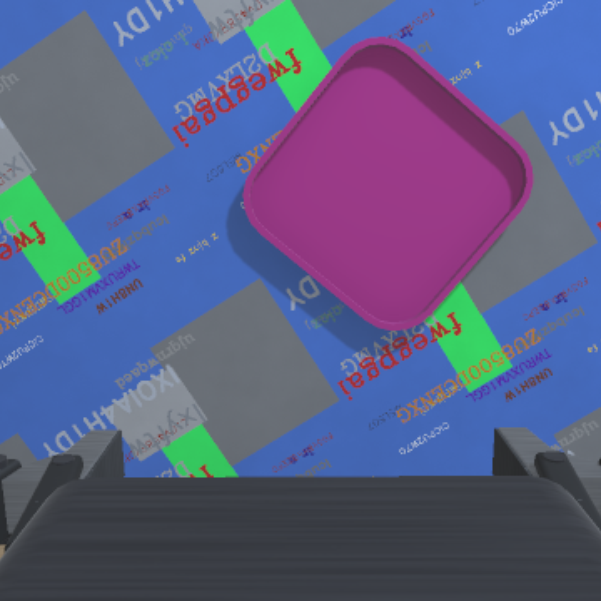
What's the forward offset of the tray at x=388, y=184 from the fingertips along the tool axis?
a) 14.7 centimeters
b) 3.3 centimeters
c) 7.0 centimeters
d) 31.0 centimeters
d)

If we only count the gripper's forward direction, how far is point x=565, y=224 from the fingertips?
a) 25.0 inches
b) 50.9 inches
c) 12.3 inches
c)

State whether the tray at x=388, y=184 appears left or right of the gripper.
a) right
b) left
a)

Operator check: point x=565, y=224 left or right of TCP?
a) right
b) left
a)

